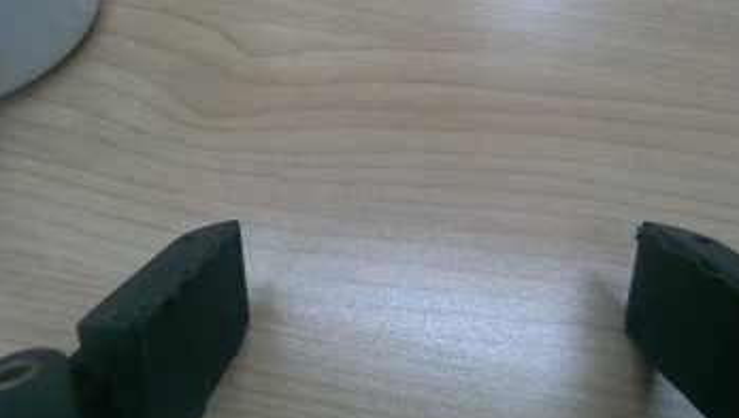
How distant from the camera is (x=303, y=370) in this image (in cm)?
9.7

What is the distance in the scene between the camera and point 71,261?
11.2 cm

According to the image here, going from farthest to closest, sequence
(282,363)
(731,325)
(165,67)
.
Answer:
(165,67), (282,363), (731,325)

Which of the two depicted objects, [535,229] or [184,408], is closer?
[184,408]

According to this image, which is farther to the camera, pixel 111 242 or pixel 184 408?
pixel 111 242

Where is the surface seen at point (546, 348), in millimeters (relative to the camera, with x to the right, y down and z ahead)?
(38, 30, 97)

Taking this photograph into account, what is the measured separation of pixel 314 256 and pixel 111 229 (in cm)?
5.0

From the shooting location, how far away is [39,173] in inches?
4.92

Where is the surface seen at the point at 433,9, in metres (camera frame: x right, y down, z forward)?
(0.021, -0.064, 0.150)

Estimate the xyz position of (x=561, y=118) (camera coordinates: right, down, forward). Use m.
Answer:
(0.054, -0.025, 0.126)

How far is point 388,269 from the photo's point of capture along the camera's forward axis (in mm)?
107

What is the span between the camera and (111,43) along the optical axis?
148 mm

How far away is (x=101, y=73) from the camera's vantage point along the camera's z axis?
0.466 feet

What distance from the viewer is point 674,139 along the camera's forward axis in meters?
0.12

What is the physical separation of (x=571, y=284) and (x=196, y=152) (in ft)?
0.33

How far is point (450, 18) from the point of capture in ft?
0.48

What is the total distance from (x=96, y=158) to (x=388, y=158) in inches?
3.04

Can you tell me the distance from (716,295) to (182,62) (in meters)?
0.14

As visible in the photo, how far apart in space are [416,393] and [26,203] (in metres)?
0.11

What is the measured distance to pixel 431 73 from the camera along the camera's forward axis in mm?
136

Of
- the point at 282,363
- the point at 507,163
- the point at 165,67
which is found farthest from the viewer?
the point at 165,67

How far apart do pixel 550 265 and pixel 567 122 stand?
0.144ft

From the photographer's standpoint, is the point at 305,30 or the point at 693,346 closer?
the point at 693,346
